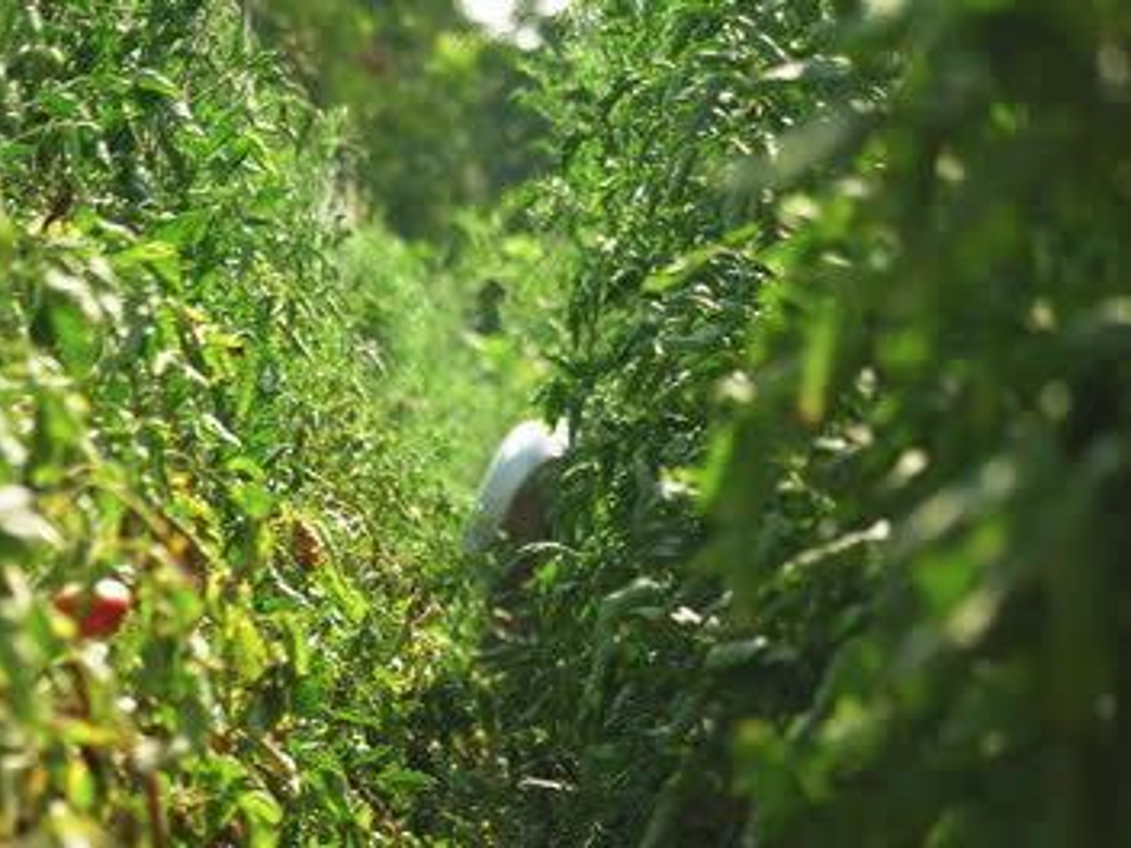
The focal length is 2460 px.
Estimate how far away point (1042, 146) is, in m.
2.181
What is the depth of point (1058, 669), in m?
2.161
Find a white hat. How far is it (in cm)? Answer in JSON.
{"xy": [512, 477], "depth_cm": 481.4}
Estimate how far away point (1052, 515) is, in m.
2.163
